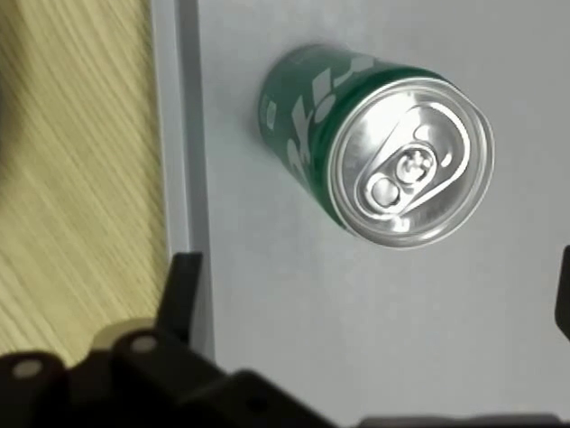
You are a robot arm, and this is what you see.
0.1 m: is the silver can lid at <410, 162> wider than that? Answer yes or no.
no

